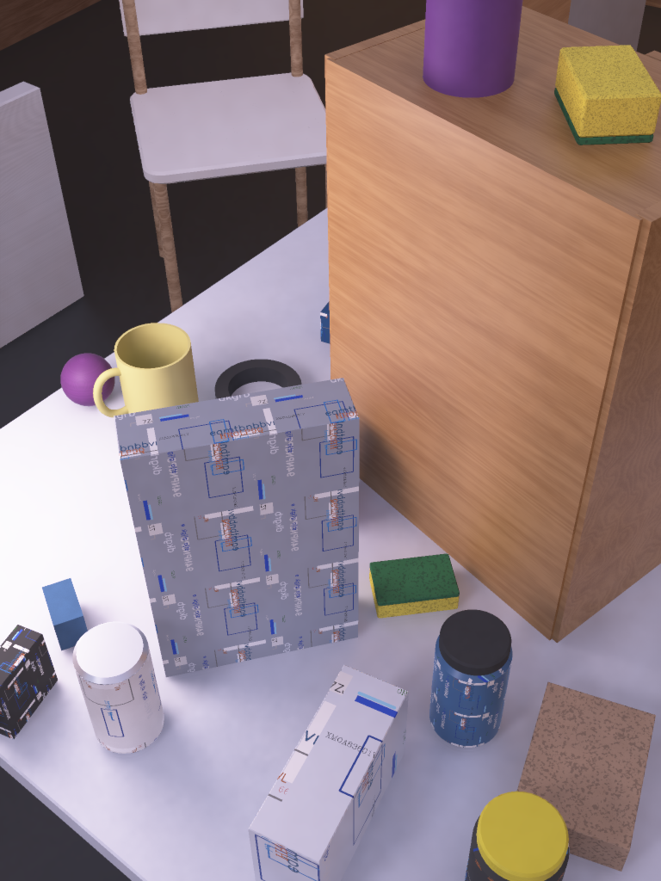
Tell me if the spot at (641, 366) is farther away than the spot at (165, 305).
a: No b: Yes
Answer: a: No
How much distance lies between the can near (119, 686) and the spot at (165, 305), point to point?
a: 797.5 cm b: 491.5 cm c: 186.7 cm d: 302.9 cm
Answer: c: 186.7 cm
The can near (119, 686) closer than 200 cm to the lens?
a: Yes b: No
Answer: a: Yes
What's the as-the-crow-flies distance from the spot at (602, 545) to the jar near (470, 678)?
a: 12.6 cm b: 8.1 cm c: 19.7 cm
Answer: c: 19.7 cm
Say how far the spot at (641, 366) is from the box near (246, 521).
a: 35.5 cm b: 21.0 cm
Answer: a: 35.5 cm
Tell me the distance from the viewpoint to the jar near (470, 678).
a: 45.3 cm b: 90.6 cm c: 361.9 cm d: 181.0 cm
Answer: b: 90.6 cm
